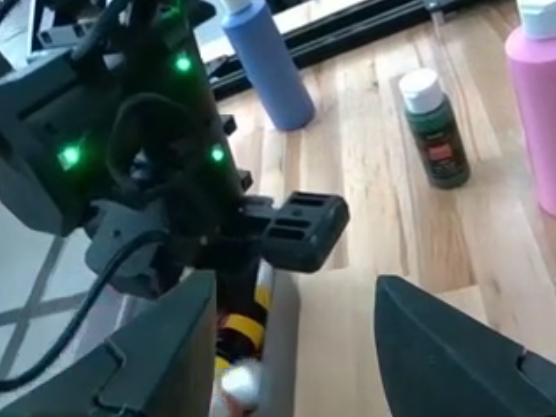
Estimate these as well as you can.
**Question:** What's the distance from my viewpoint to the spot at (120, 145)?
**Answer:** approx. 276 mm

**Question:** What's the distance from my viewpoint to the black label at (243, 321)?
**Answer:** approx. 371 mm

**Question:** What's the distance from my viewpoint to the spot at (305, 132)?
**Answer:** approx. 616 mm

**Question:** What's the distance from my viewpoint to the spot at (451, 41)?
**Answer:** approx. 617 mm

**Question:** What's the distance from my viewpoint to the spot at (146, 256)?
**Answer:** approx. 301 mm

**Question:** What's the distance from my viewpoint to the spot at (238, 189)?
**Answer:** approx. 358 mm

